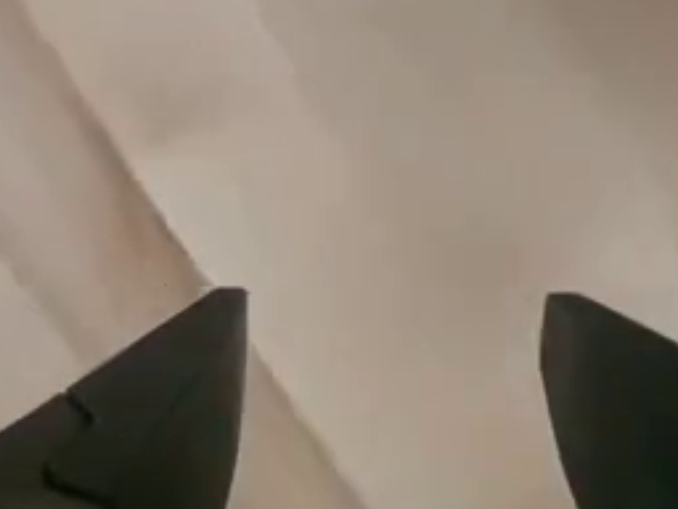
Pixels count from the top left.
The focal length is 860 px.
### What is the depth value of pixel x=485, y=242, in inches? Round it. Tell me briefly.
The depth is 7 inches.

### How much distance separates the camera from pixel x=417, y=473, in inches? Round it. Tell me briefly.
I'd say 8 inches.

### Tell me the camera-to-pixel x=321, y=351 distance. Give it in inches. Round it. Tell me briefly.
It's roughly 8 inches from the lens.

